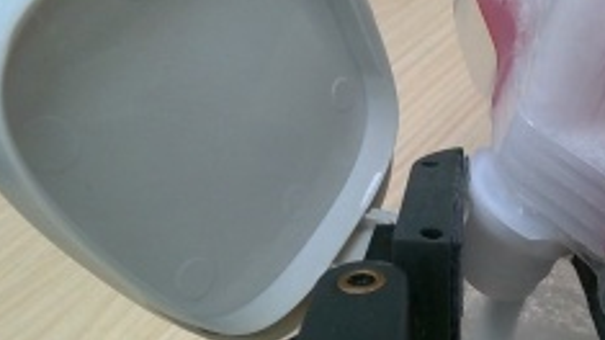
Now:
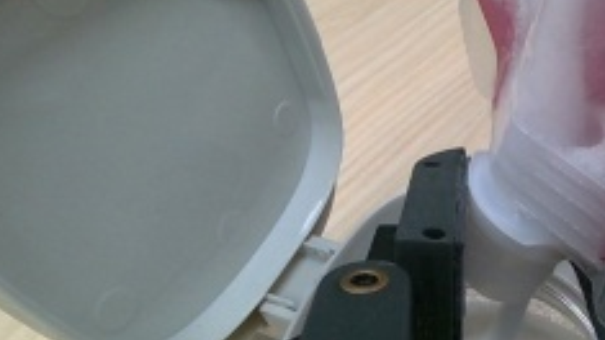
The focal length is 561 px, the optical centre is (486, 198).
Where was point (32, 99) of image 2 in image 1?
[112, 78]
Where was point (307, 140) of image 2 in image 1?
[364, 115]
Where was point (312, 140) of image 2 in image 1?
[369, 115]
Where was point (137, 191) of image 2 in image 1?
[209, 166]
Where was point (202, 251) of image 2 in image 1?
[269, 224]
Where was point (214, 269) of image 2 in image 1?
[282, 241]
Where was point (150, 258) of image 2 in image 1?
[223, 231]
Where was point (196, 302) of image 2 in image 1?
[266, 273]
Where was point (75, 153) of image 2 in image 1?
[152, 129]
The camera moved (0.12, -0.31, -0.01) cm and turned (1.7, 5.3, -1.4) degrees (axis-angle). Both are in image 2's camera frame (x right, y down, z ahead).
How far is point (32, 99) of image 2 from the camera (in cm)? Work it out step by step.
In image 1: (112, 78)
Lens distortion: too large to triangulate
Depth by eye ≈ 8.0 cm
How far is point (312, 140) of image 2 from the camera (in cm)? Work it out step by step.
In image 1: (369, 115)
Lens distortion: small
With the camera's turn undone = (369, 115) rotated by (-1.7, -5.3, 1.4) degrees = (316, 127)
Parallax in y = 127 - 140 = -13 px
Pixels from centre = 127 - 198 = -71 px
Depth = (focal length · move down - pixels from centre · move ahead) / parallax = (561 · (-0.31) - (-71) · (-0.01)) / (-13) = (-173.91 - 0.71) / (-13) = -174.62 / (-13) = 13.4 cm
